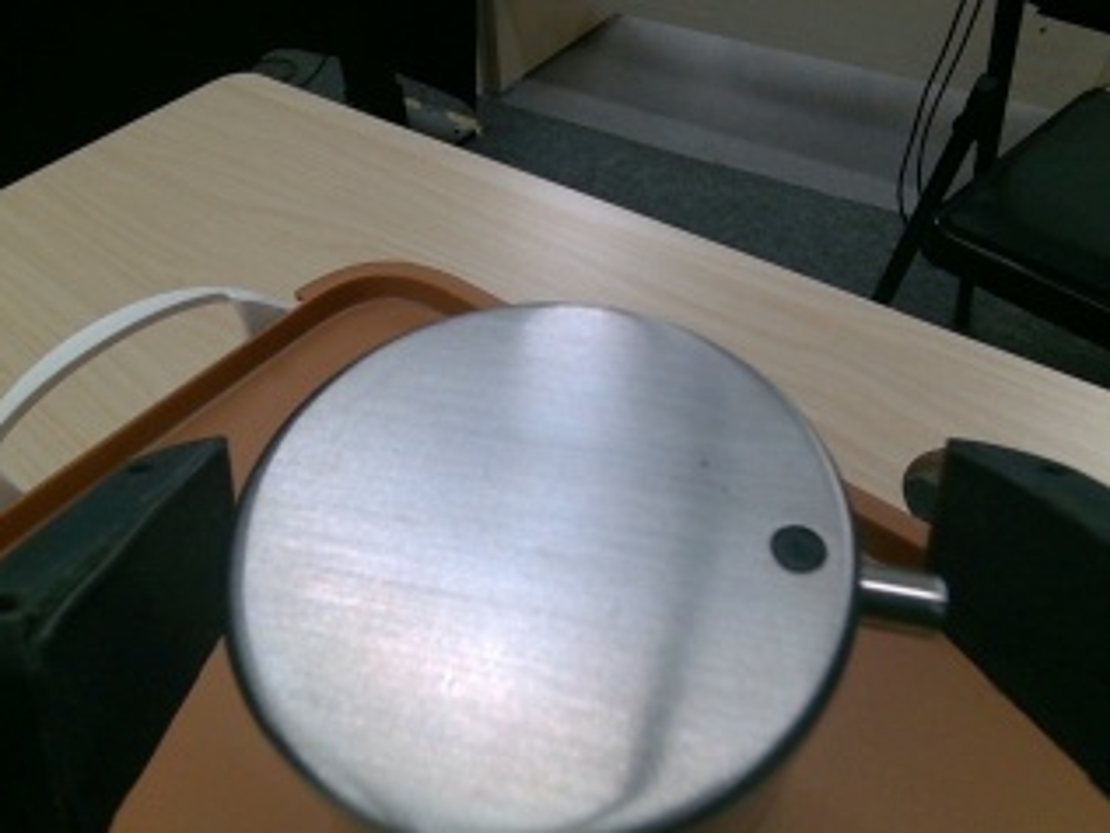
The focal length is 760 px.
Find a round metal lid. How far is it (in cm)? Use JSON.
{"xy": [544, 554], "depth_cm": 5.9}
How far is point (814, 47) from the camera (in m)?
1.443
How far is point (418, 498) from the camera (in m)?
0.063
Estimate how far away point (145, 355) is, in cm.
36.8
